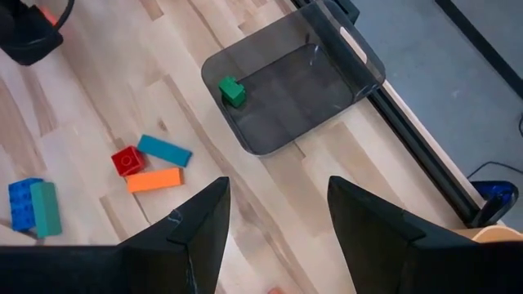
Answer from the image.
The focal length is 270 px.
Looking at this frame, how far are the fingertips from the small green cube at pixel <231, 89> (centimetres)? Leave out the unit.
=> 27.3
Looking at this frame, how far are the fingertips from the orange bar at pixel <167, 178> (centimetres)? Leave out the unit.
=> 28.7
Looking at this frame, how far are the fingertips from the blue block at pixel <153, 146> (centimetres)? Leave out the unit.
=> 30.7
Looking at this frame, how far are the fingertips from the red cube at pixel <127, 159> (centimetres)? Leave out the unit.
=> 31.8
